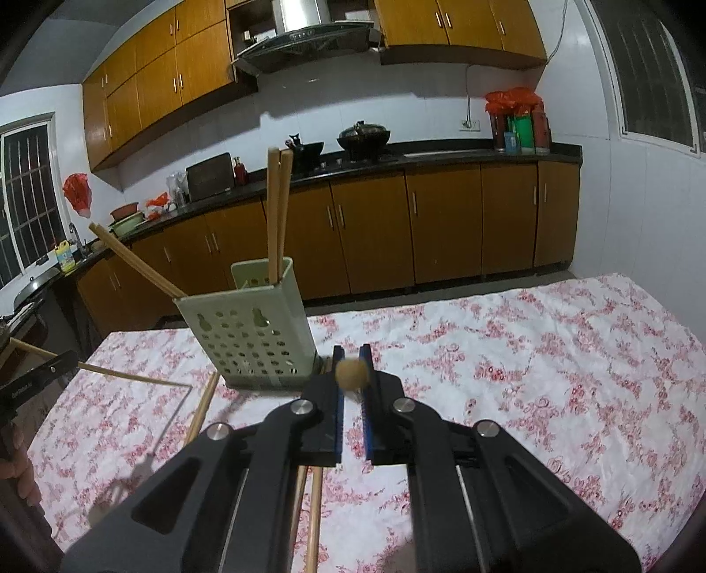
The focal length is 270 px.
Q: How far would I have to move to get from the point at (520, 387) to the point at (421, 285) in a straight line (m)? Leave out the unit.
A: 1.38
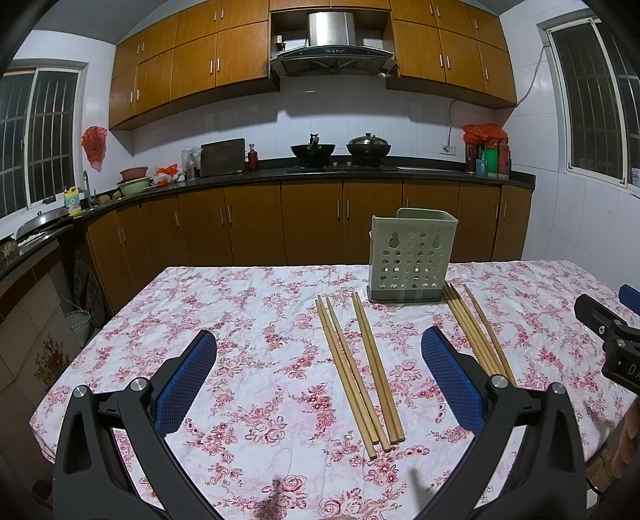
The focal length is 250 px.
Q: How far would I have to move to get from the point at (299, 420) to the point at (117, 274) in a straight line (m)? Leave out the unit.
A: 1.70
